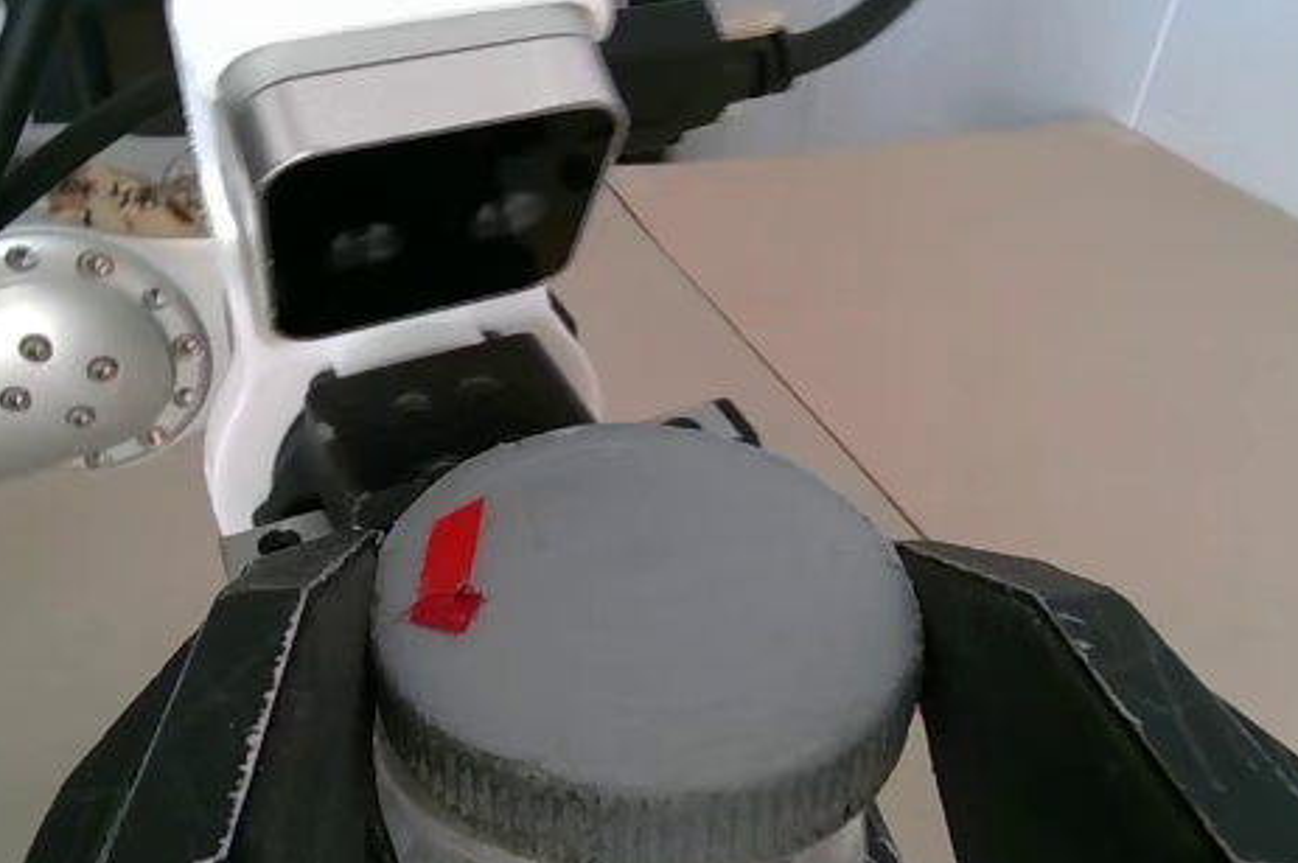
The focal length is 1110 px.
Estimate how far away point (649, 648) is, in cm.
8.8
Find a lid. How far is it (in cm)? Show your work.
Position in the image: (651, 637)
Endpoints: (379, 652), (918, 652)
Size in pixels = 918 - 379 = 539 px
Actual size ~ 4.3 cm
Distance = focal length * actual size / size in pixels = 1110 * 4.3 / 539 = 8.9 cm
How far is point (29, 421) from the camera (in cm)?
21.5
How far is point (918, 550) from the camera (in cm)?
9.7
